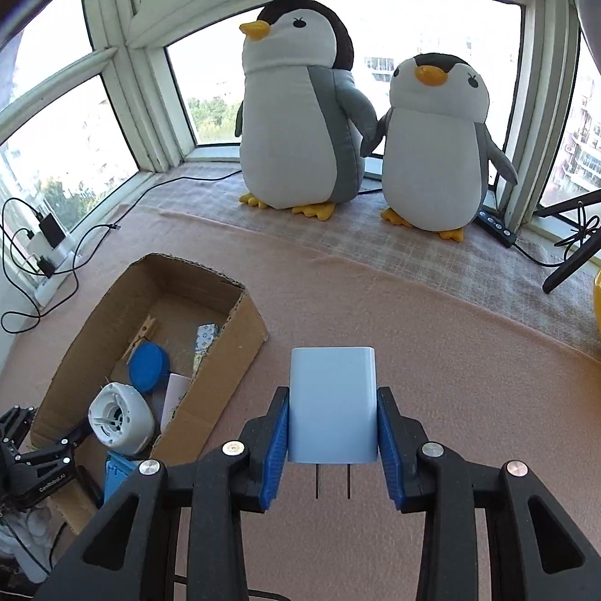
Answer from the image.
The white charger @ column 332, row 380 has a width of 3 cm.
